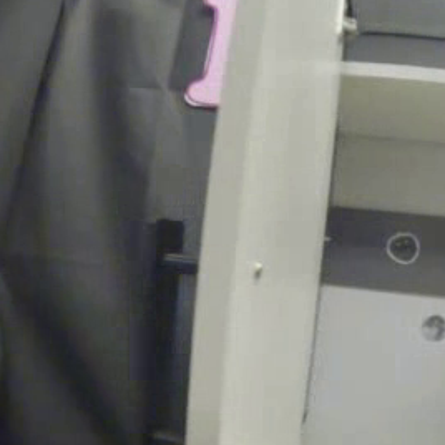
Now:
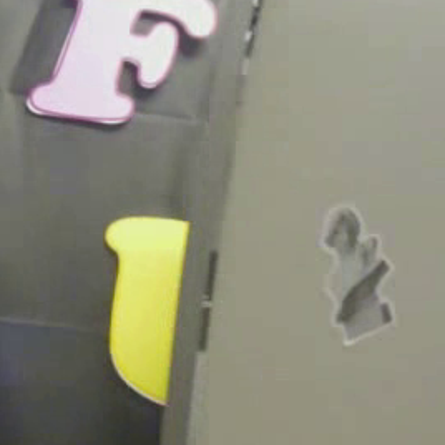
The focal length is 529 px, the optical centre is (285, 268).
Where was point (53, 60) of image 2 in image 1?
[202, 61]
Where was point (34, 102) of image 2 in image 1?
[190, 96]
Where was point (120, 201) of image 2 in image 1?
hidden
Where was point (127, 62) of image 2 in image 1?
hidden
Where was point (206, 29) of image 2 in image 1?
hidden
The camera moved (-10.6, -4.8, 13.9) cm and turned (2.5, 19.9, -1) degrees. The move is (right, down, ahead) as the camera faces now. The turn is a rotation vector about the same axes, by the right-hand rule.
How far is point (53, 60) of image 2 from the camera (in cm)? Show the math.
Match in image 1: (202, 61)
Lens distortion: too large to triangulate
Depth by eye: about 81.1 cm
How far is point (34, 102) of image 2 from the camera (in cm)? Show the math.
Match in image 1: (190, 96)
Lens distortion: too large to triangulate
Depth by eye: about 78.9 cm
